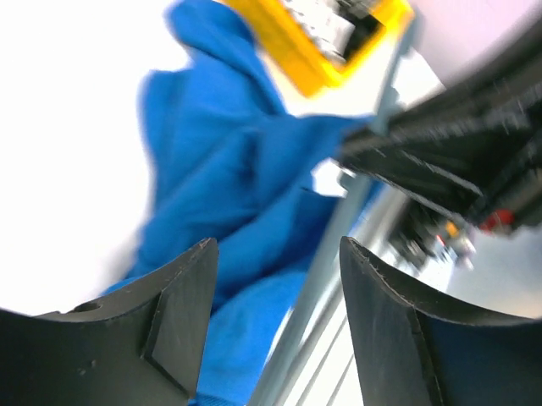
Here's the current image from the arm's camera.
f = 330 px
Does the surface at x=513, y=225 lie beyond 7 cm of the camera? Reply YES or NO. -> YES
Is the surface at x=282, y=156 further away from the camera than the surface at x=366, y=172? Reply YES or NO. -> YES
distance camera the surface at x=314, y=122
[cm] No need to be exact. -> 25
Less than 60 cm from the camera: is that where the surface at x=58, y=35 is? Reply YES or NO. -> YES
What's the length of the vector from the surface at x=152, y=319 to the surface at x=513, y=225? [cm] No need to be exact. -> 17
